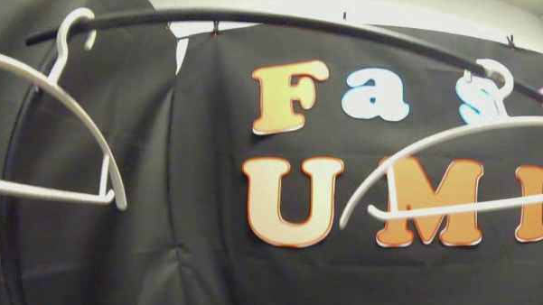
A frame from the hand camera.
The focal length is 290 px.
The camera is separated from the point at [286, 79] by 101.1 cm.
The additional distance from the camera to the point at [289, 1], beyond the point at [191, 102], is 36.0 cm.
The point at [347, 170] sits 80.5 cm from the camera.
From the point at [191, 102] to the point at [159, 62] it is 24.3 cm.
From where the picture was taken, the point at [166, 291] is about 75.1 cm away.
